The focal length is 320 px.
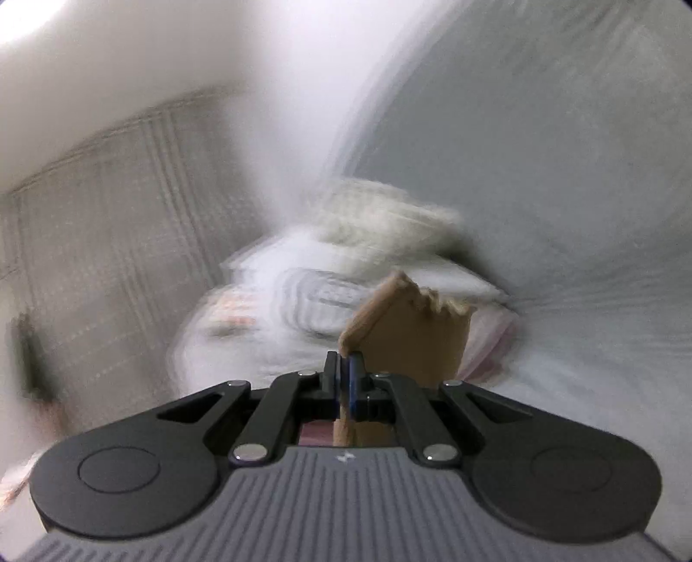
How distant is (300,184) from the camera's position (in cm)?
228.5

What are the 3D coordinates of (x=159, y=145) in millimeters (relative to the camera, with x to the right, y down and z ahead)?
(-1599, -1177, 2221)

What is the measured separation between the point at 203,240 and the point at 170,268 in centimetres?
33.2

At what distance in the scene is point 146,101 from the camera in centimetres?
197.9

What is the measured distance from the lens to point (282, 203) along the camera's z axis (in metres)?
2.492

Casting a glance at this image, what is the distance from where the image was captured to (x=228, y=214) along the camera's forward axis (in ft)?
7.661

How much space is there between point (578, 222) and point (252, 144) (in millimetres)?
2621

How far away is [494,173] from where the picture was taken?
1.566 feet

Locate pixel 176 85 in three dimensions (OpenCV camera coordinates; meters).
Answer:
(-1.404, -1.620, 2.003)

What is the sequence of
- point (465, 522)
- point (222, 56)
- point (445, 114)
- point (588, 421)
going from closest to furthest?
point (465, 522)
point (588, 421)
point (445, 114)
point (222, 56)

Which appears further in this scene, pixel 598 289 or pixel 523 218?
pixel 523 218

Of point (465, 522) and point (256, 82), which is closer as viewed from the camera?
point (465, 522)

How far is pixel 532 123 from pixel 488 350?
1.130 ft

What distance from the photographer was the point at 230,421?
0.072 m

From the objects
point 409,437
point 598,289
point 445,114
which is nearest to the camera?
point 409,437

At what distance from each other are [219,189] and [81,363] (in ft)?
6.048

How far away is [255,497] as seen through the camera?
0.143 ft

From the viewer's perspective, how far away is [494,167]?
0.473m

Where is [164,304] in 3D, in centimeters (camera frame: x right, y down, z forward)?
(-136.6, 15.7, 214.0)

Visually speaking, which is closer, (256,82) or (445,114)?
(445,114)

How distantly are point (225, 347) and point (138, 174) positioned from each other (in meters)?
2.413

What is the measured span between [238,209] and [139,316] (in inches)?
44.63

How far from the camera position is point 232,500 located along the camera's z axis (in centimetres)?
4.2
